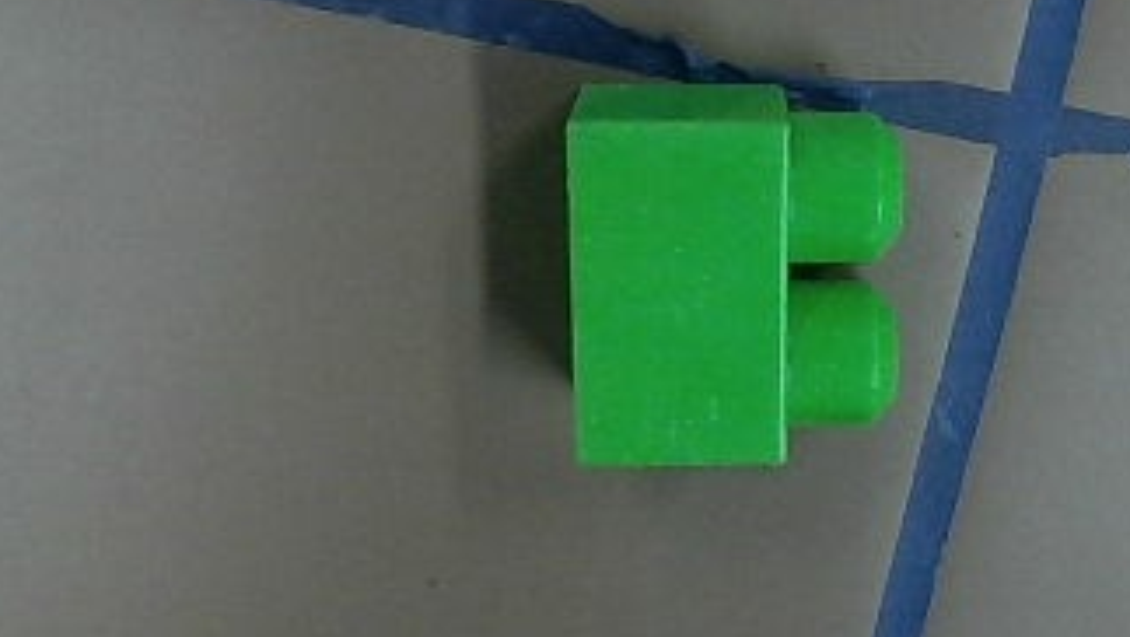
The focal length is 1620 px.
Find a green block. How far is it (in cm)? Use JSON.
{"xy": [715, 190], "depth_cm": 26.8}
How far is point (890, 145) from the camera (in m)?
0.28
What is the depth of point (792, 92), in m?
0.30
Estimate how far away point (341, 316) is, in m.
0.31
